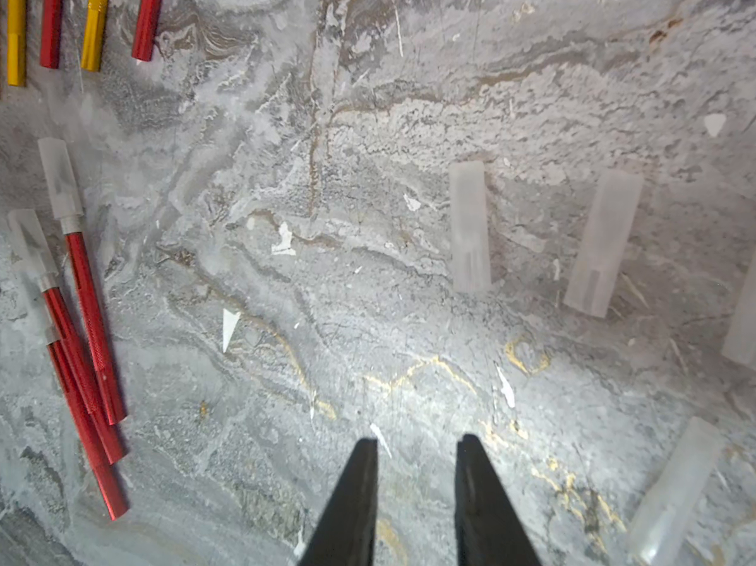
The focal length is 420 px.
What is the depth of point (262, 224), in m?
0.187
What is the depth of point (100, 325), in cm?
22.7
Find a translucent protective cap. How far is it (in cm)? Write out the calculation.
Position in the image: (30, 245)
Edges: (16, 210), (42, 277)
Apparent size = √((42 − 16)² + (277 − 210)²) = 72 px
Actual size ≈ 4.0 cm
Distance = focal length × actual size ÷ apparent size = 420 × 4.0 ÷ 72 = 23.3 cm
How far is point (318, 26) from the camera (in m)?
0.172
